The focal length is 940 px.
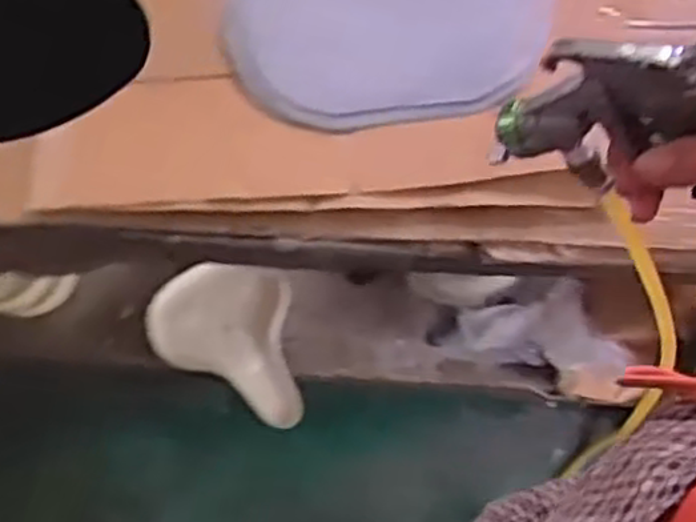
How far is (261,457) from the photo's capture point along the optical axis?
1.46m

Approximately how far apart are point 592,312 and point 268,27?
1.967 feet

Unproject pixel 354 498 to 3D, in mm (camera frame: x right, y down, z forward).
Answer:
(10, 362, 1432)

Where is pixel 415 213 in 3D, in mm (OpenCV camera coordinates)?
(55, -39, 764)

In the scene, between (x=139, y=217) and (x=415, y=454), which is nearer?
(x=139, y=217)

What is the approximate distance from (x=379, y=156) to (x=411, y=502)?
796 mm

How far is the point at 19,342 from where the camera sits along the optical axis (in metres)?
1.32

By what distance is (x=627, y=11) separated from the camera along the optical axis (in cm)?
80.3

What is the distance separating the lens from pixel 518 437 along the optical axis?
4.703 feet

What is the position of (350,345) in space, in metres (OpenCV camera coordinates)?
(0.004, 0.119, 1.326)

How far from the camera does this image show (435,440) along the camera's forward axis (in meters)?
1.45

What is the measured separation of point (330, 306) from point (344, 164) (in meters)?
0.58

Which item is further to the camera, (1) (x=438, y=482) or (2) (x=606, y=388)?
(1) (x=438, y=482)

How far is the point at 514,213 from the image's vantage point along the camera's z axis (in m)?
0.75

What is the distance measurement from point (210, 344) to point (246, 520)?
11.38 inches

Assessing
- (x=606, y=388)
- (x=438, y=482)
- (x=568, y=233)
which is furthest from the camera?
(x=438, y=482)

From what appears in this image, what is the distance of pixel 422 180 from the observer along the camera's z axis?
0.76 metres

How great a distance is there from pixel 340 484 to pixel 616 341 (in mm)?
514

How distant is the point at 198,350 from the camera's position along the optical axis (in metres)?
1.32

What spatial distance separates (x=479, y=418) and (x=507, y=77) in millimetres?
783

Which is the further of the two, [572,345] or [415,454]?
[415,454]

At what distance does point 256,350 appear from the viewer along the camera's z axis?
1.26 m

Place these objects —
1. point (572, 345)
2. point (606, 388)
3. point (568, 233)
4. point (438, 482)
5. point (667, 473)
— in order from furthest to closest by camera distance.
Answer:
point (438, 482) > point (606, 388) > point (572, 345) > point (568, 233) > point (667, 473)
